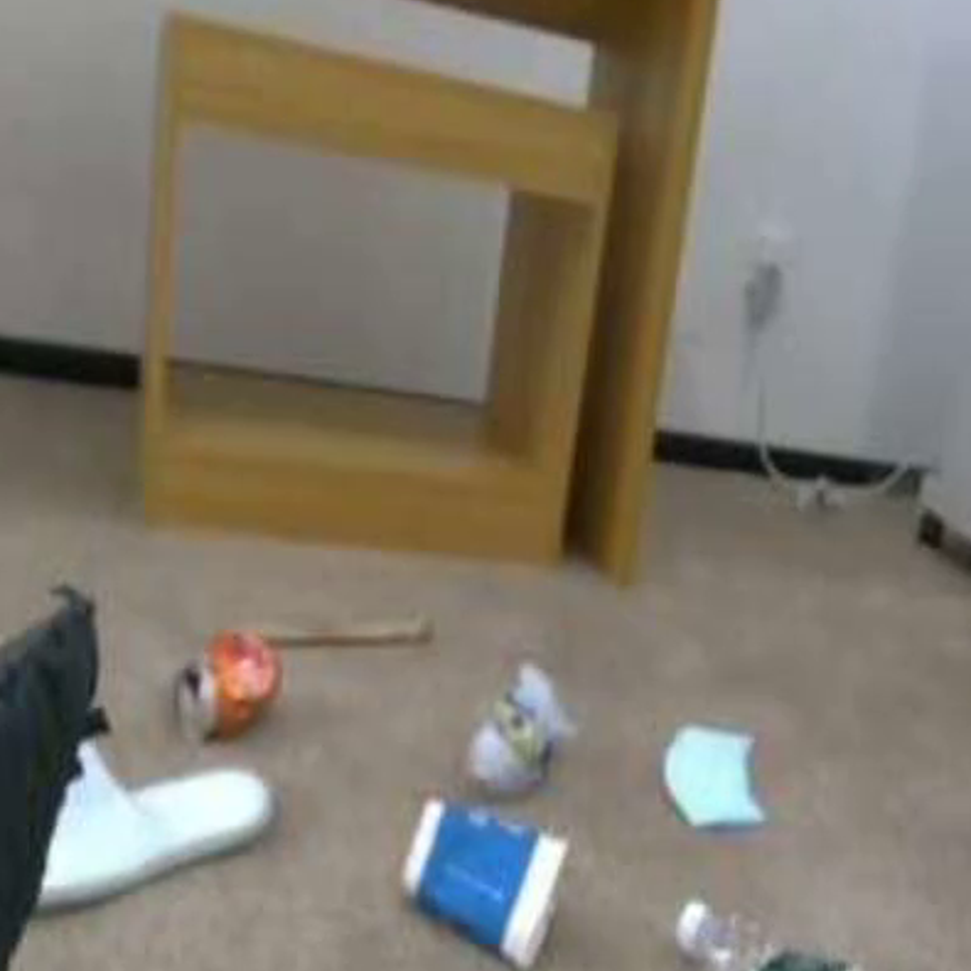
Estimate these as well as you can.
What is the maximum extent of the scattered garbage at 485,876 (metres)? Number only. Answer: 0.123
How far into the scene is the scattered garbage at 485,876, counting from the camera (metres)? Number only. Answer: 0.917
